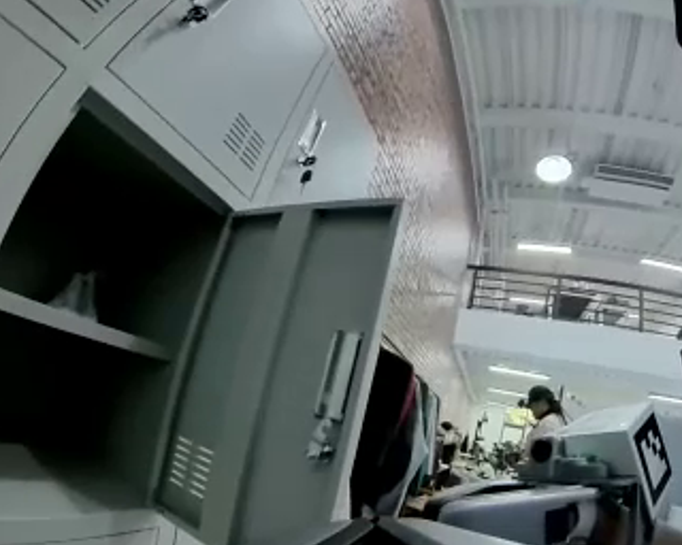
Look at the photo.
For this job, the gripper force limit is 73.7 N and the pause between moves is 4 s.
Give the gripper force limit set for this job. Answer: The gripper force limit is 73.7 N.
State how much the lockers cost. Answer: The price of the lockers can't be told from the photo.
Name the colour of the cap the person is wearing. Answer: Black or very dark
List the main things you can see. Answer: In view are grey metal lockers with one open, a brick wall, hanging clothes, a person in a cap, a railed balcony, ceiling lights and some equipment with a black-and-white marker.
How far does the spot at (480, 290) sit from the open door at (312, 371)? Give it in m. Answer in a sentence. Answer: I'd say 5.86 metres.
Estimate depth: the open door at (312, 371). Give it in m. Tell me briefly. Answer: About 0.31 metres.
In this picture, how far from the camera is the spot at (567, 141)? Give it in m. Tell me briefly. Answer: Looks like 4.60 metres.
